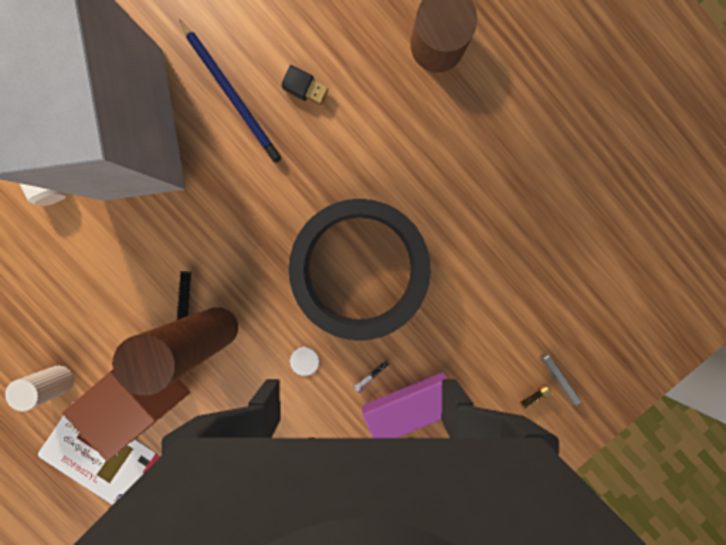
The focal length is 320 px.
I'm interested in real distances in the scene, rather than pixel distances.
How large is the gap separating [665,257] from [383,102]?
0.790 feet

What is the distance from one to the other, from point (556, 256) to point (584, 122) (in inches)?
3.90

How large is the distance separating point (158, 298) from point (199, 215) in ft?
0.232

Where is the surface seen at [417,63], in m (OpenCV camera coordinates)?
(0.039, -0.151, 0.229)

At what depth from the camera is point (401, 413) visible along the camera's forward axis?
22.9cm

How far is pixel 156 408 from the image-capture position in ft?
0.683

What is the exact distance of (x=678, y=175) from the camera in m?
0.235

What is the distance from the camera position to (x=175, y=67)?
229mm

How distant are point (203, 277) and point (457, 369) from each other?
20.5cm

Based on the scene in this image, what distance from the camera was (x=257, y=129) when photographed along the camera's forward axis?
22.5cm

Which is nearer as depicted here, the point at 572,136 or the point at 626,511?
the point at 572,136

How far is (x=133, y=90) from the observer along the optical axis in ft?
0.625

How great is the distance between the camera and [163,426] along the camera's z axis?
0.803 feet

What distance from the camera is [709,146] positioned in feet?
0.767

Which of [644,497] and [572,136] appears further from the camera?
[644,497]

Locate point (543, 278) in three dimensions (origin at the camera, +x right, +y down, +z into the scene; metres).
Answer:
(0.136, 0.005, 0.239)

